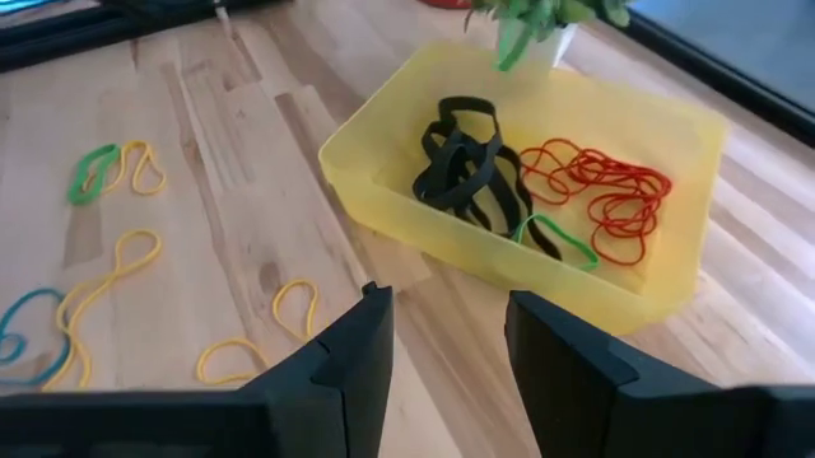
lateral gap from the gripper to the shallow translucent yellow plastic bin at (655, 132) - Right by 20cm
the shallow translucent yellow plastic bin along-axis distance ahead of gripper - 27cm
